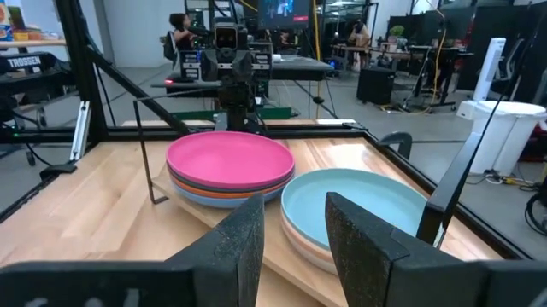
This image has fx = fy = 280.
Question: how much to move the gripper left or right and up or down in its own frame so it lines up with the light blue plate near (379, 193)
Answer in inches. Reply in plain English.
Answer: The sideways and vertical offset from the gripper's axis to the light blue plate near (379, 193) is 5.5in to the right and 5.2in down.

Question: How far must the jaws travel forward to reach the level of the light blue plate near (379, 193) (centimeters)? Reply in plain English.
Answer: The fingertips would come level with the light blue plate near (379, 193) after a forward move of 25.2cm.

